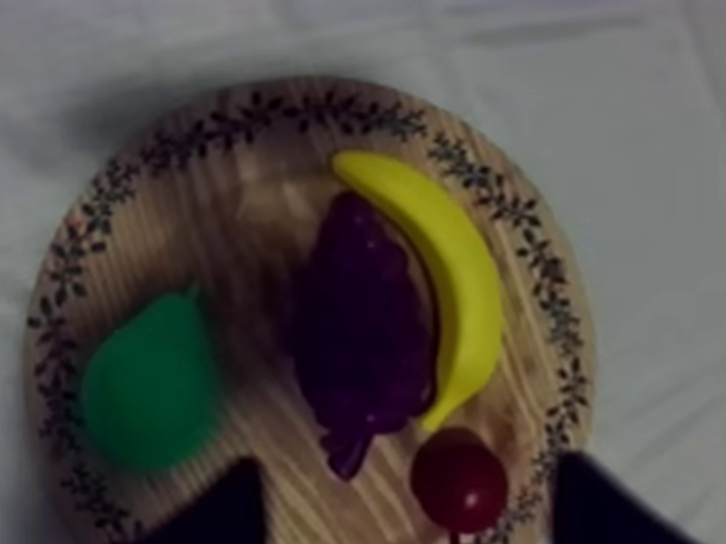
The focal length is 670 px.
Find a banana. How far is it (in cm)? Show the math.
Position in the image: (450, 275)
Edges: (395, 158), (473, 393)
Span in the image = sqrt((473 - 395)^2 + (393 - 158)^2) = 248 px
Actual span: about 12.4 cm
Distance = focal length * actual span / span in the image = 670 * 12.4 / 248 = 33.5 cm
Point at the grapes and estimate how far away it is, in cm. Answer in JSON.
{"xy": [361, 326], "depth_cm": 29.2}
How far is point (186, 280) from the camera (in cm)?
30.9
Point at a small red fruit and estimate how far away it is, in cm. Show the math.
Position in the image: (459, 483)
Edges: (433, 443), (488, 526)
Span in the image = sqrt((488 - 433)^2 + (526 - 443)^2) = 100 px
Actual span: about 5.1 cm
Distance = focal length * actual span / span in the image = 670 * 5.1 / 100 = 34.2 cm
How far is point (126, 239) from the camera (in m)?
0.295
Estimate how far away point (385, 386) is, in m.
0.293
